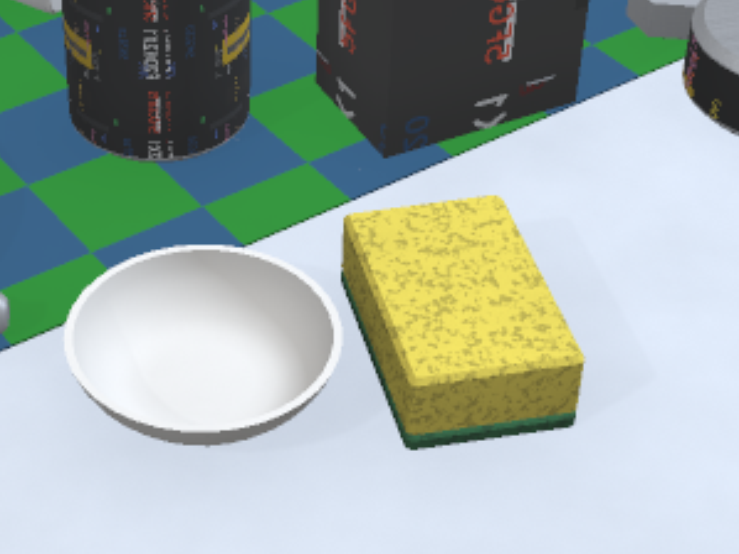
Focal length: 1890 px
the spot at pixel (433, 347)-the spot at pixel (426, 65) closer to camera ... the spot at pixel (433, 347)
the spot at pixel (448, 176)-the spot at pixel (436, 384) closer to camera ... the spot at pixel (436, 384)
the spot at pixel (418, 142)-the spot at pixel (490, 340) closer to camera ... the spot at pixel (490, 340)
